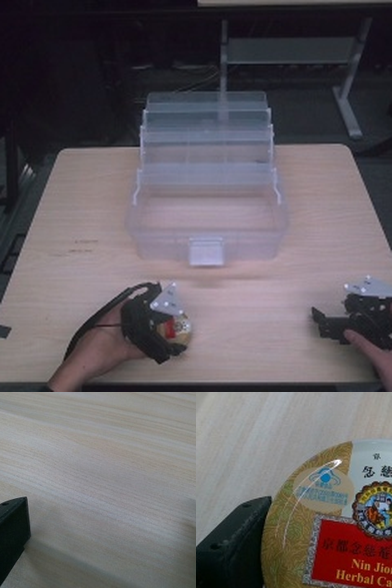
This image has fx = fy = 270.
How much distance separates the camera from the round tin at (376,547)? No need to be exact. Reply in plain English.
That's 0.07 m.

Check whether the distance from the camera to the spot at pixel (209,412) is below 0.068 m.
nope

The spot at pixel (273,394) is how far from the camera? No need to be exact. Reply in plain English.
Looks like 0.13 m.

Depth to the spot at pixel (294,494), please. No need to be exact. Reply in plain English.
Roughly 0.08 m from the viewpoint.

